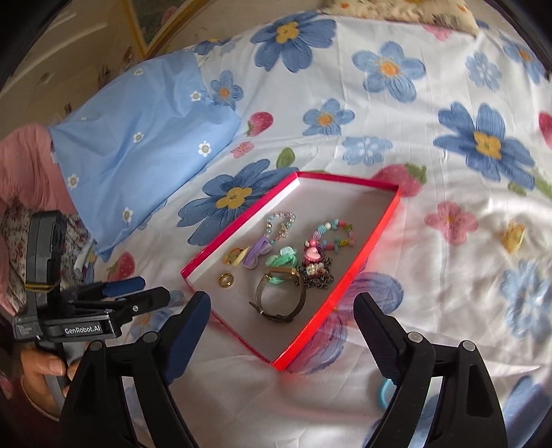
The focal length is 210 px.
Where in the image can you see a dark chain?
(316,276)

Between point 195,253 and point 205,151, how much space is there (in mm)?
396

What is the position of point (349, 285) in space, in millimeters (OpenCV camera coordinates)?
(71, 52, 205)

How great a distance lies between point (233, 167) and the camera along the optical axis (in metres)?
0.540

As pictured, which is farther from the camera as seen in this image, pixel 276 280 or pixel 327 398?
pixel 276 280

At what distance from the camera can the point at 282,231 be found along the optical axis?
0.310 metres

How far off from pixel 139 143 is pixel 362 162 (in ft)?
2.327

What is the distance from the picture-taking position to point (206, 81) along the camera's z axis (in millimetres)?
627

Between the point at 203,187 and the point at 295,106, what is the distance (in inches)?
13.48

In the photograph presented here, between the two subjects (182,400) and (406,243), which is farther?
(406,243)

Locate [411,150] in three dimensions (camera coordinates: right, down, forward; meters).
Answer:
(0.259, -0.167, 0.335)

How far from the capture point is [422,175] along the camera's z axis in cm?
28.5

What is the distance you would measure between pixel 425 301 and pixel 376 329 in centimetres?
12.5

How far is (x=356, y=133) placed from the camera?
16.94 inches

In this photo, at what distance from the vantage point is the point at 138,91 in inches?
20.95

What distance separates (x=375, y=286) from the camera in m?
0.192

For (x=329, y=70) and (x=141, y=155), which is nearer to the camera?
(x=329, y=70)

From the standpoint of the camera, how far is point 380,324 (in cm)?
7.9
